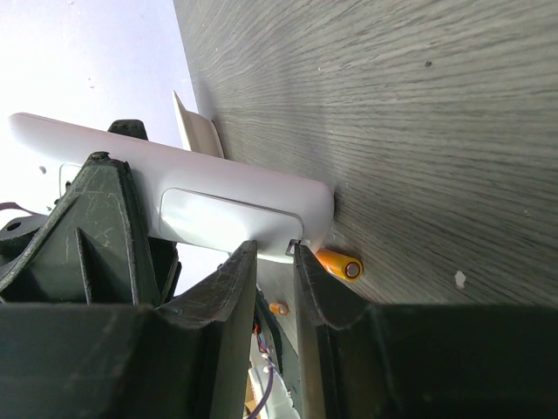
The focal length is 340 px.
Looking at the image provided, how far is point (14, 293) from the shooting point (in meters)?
0.150

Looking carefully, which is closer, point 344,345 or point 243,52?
point 344,345

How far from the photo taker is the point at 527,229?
0.071 m

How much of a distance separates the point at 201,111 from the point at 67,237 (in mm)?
443

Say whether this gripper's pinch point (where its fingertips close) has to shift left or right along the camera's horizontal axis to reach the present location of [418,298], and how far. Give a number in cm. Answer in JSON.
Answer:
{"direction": "right", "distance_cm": 4.9}

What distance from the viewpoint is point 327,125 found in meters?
0.146

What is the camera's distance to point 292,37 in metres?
0.156

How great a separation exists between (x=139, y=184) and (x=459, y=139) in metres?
0.114

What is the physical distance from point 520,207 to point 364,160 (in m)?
0.060

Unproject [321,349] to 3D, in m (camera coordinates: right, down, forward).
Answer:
(0.007, 0.023, 0.055)

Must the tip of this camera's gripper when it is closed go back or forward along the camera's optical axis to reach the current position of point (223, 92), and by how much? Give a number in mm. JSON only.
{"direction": "forward", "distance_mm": 195}

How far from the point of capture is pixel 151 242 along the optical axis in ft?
0.597

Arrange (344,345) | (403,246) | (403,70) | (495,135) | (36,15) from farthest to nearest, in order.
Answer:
1. (36,15)
2. (403,246)
3. (403,70)
4. (495,135)
5. (344,345)

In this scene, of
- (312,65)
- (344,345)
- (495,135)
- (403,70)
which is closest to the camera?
(344,345)

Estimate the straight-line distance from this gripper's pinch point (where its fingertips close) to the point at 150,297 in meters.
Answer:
0.058

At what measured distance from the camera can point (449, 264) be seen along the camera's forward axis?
9.6cm

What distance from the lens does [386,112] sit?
0.105 meters

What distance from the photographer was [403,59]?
0.092 meters

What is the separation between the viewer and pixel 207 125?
431 mm

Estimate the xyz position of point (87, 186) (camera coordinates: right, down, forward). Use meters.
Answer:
(-0.071, -0.008, 0.125)

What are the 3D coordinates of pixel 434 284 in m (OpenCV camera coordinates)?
(0.047, 0.023, 0.104)

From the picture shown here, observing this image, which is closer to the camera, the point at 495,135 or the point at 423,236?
the point at 495,135

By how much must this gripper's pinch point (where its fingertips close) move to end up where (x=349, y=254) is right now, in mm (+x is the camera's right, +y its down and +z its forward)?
(35, 3, 8)

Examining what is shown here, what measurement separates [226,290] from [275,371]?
0.436 m

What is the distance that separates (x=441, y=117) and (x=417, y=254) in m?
0.045

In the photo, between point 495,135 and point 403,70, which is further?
point 403,70
